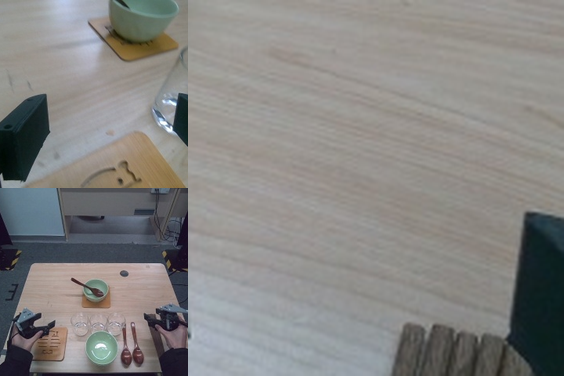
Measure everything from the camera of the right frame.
Depth reading at the surface at [280, 133] in centimeters? Answer in JSON. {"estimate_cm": 23.9}
What distance separates the surface at [455, 98] from the camera in centimeters? Answer in JSON. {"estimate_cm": 25.6}
Distance of the surface at [345, 6] from the lens in centimeters? Answer in JSON. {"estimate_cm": 29.6}
Determine the distance from the surface at [546, 76] to the surface at [334, 33]. Answer in centimeters. Answer in JSON. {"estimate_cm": 9.8}
does the camera sit more than 40 cm from the surface at [334, 33]
Answer in JSON. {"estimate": false}
Which is closer to where the photo was taken from, the surface at [546, 76] or the surface at [267, 226]? Answer in JSON. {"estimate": "surface at [267, 226]"}
depth of the surface at [366, 264]
Answer in centimeters. Answer in JSON. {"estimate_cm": 20.2}
